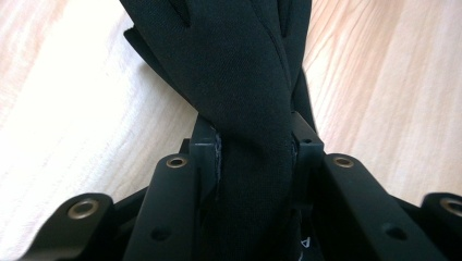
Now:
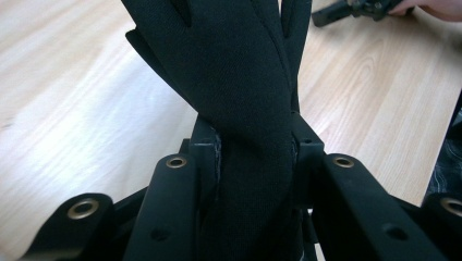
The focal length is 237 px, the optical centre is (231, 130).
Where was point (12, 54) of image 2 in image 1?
out of view
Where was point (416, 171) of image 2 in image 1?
[453, 147]
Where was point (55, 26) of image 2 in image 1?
out of view
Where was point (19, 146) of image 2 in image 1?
out of view
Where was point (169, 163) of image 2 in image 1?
on the gripper
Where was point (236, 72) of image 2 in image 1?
moved
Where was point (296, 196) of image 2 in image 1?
on the gripper
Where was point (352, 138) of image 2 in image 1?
[348, 106]
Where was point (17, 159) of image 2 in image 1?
out of view
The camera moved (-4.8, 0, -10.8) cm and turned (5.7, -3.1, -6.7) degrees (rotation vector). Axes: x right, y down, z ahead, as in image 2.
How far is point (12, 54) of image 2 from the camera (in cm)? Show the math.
Match in image 1: out of view, so can't triangulate
Estimated depth ≈ 21.7 cm
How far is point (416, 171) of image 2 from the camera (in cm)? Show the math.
Match in image 1: (453, 147)
Lens distortion: small
With the camera's turn undone = (453, 147) rotated by (-5.7, 3.1, 6.7) degrees = (478, 201)
Shift in x = 478 − 416 = 62 px
Pixels from centre = 478 − 231 = 247 px
Depth = (focal length × move right − pixels from centre × move ahead) ÷ shift = (237 × (-4.8) − 247 × (-10.8)) ÷ 62 = (-1137.6 − (-2667.6)) ÷ 62 = 1530 ÷ 62 = 24.7 cm
